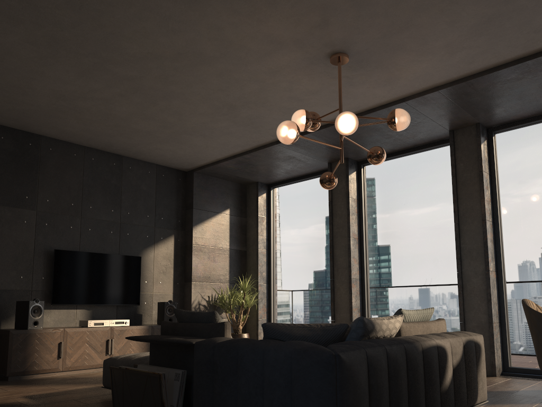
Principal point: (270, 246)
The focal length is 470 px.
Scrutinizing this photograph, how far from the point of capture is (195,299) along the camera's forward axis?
7468 mm

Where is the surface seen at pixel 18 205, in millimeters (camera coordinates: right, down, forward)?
(-3168, -515, 5871)

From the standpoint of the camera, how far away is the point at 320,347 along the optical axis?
2.36 meters

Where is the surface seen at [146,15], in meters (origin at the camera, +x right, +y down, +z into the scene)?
(-0.97, -1.81, 3.65)

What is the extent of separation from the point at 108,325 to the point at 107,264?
926 millimetres

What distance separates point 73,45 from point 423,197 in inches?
181

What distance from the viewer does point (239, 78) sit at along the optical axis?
15.3ft

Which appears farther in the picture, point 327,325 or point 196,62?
point 196,62

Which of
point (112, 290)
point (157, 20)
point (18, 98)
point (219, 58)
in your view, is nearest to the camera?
point (157, 20)

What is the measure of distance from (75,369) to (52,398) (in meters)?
1.59

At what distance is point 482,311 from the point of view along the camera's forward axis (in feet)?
18.0

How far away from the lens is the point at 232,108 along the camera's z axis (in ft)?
17.7

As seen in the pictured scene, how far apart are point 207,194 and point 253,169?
0.90 m

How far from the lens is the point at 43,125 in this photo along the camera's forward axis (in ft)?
19.2

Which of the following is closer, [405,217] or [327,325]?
[327,325]

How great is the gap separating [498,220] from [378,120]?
1.90 meters

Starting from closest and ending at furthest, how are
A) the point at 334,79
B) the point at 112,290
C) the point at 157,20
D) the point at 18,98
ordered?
the point at 157,20 < the point at 334,79 < the point at 18,98 < the point at 112,290

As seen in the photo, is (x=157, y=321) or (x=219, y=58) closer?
(x=219, y=58)

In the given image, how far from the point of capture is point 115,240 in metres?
6.77

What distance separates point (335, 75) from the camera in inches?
182

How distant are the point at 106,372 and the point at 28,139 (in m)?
3.51

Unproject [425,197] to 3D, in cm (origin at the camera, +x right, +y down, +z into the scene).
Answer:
(212, -66, 640)

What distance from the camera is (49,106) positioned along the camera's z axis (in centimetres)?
529
